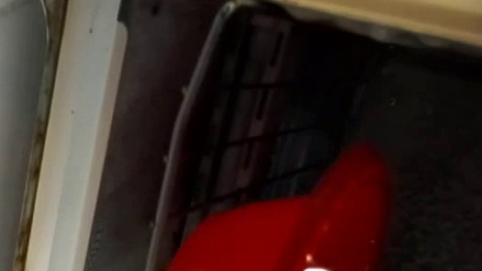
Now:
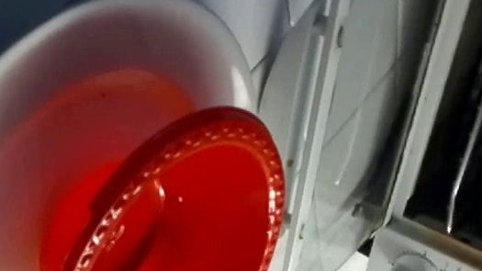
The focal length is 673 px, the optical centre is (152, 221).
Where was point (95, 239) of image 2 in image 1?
out of view
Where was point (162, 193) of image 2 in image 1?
out of view
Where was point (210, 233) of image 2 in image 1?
out of view
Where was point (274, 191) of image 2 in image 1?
out of view
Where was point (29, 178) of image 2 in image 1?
out of view
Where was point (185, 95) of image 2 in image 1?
out of view
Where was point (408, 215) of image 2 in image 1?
out of view
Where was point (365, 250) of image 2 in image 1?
out of view
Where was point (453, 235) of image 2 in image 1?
out of view
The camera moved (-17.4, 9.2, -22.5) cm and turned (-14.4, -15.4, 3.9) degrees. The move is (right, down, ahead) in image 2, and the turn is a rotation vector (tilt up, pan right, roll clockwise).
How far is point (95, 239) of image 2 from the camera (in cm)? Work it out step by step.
Same point in image 1: out of view, so can't triangulate
Depth ≈ 22.9 cm
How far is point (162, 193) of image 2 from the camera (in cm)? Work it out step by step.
Same point in image 1: out of view, so can't triangulate
Depth ≈ 32.4 cm
